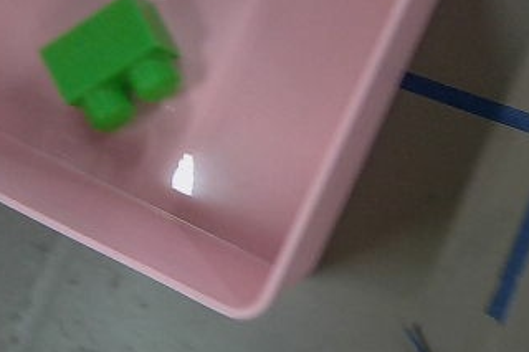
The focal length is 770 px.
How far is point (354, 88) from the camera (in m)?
0.424
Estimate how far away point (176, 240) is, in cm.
39.5
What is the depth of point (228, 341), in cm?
42.2
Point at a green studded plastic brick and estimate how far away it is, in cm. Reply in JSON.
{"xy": [119, 57], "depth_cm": 41.9}
